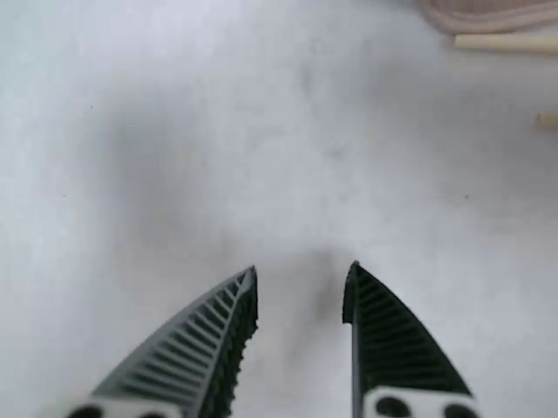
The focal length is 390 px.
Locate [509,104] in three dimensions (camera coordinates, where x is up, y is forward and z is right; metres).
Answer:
(0.039, 0.149, 0.087)

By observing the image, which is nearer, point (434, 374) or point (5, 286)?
point (434, 374)

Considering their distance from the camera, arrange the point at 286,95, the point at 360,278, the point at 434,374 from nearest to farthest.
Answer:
the point at 434,374, the point at 360,278, the point at 286,95

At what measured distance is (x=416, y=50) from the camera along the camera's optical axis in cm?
16.3

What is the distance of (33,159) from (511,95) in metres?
0.24

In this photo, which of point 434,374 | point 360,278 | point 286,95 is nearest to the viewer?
point 434,374

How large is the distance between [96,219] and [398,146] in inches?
6.07

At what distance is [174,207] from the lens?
19.4 centimetres

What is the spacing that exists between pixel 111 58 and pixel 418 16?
0.510 feet

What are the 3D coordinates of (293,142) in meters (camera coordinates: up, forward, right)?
(0.030, 0.176, 0.007)

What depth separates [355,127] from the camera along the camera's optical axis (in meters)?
0.17

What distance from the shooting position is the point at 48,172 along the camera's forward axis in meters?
0.22

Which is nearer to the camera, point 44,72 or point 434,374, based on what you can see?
point 434,374

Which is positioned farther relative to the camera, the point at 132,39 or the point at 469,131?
the point at 132,39

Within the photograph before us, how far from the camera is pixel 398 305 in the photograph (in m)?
0.11

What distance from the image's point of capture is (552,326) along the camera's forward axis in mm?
138

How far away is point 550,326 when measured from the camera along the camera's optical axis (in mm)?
138

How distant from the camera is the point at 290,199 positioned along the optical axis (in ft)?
0.57

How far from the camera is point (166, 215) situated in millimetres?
195

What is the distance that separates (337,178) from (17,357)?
0.20m

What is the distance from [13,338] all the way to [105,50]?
0.17 metres

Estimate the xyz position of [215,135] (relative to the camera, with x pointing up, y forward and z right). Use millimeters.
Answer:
(35, 189, -30)

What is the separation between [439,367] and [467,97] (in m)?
0.11
